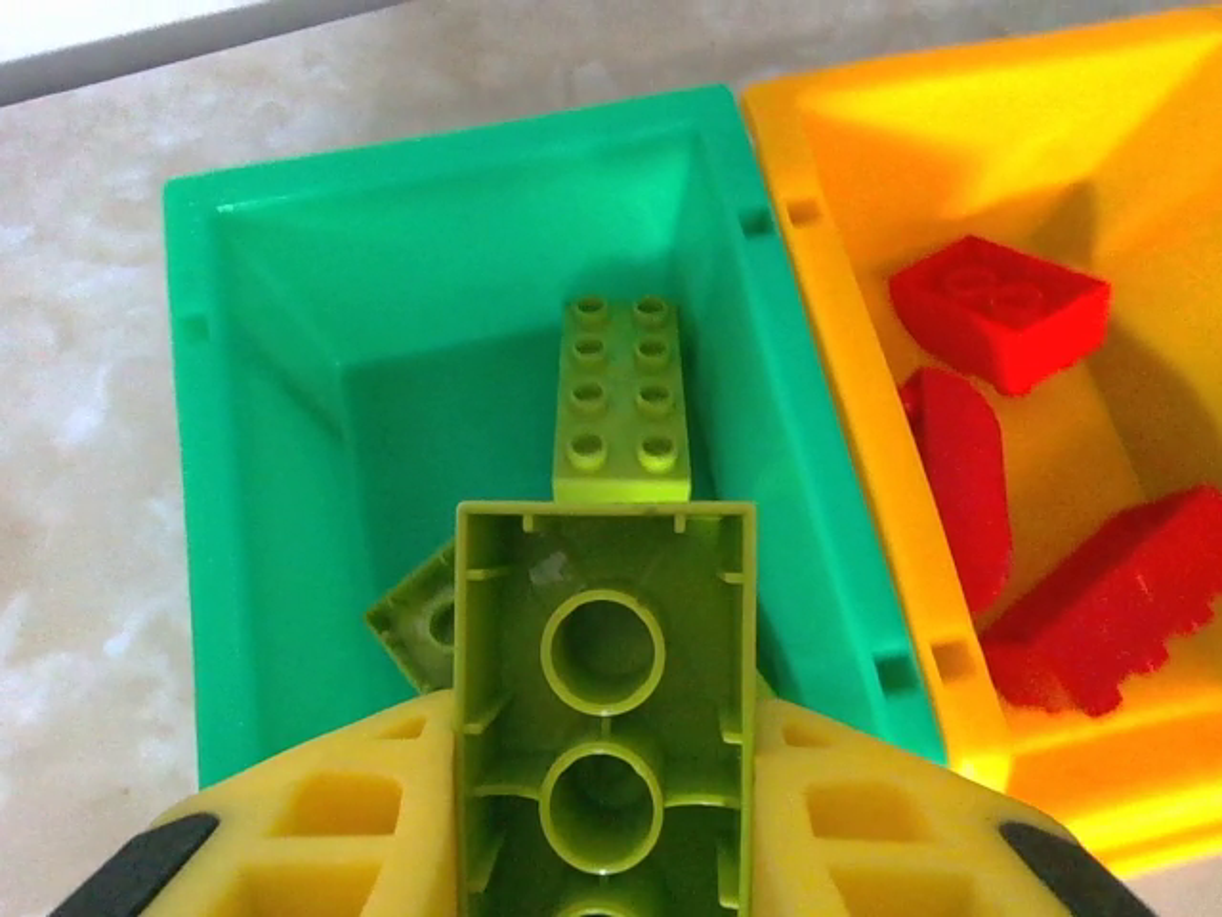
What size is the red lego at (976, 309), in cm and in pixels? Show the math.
True size ≈ 5.6 cm
Edges: (890, 280), (1092, 350)
Size in the image = √((1092 − 890)² + (350 − 280)²) = 214 px
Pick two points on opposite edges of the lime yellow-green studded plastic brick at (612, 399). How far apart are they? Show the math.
True size ≈ 3.0 cm
Edges: (558, 399), (682, 399)
Size in the image = 682 − 558 = 124 px
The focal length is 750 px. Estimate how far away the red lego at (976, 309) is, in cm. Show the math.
Depth = focal length × true size / size in the image = 750 × 5.6 / 214 = 19.6 cm
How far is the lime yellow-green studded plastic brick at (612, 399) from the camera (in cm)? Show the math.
Depth = focal length × true size / size in the image = 750 × 3.0 / 124 = 18.1 cm
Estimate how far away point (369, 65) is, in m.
0.256
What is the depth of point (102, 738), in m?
0.196
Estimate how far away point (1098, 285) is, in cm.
19.2
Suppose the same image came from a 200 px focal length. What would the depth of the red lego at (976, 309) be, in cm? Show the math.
Depth = focal length × true size / size in the image = 200 × 5.6 / 214 = 5.2 cm
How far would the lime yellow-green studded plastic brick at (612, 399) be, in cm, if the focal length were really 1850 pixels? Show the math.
Depth = focal length × true size / size in the image = 1850 × 3.0 / 124 = 44.8 cm
